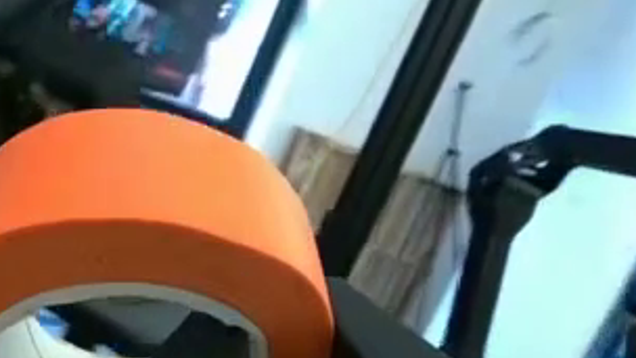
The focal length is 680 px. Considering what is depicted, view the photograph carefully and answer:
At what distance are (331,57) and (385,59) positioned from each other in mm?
270

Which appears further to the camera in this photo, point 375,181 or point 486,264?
point 486,264

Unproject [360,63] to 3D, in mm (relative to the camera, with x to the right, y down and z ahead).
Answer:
(200, -579, 3501)

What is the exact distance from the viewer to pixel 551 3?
3.386m

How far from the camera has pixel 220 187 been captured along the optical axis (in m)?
0.084

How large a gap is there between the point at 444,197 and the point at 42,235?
13.108 feet

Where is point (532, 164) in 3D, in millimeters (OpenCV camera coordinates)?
(233, -16, 797)

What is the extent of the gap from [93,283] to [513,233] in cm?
77.6

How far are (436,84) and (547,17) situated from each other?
2.997m

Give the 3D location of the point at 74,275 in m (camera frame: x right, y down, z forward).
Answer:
(-0.029, 0.011, 0.076)

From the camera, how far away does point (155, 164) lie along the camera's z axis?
3.27 inches

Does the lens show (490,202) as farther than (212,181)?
Yes

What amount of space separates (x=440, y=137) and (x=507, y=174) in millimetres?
2928

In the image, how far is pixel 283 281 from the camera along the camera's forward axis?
0.267ft

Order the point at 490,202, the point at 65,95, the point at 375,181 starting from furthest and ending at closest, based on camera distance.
the point at 490,202
the point at 375,181
the point at 65,95

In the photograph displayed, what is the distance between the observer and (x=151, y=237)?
7.5 cm

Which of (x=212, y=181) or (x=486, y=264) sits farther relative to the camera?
(x=486, y=264)

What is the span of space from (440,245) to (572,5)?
1.444 meters

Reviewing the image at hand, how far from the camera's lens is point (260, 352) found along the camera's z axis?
0.086 m

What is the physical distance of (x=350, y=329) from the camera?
87 mm

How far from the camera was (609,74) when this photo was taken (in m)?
3.504

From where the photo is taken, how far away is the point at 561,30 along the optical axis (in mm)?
3425

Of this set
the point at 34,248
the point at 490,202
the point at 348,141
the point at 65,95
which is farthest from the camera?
the point at 348,141
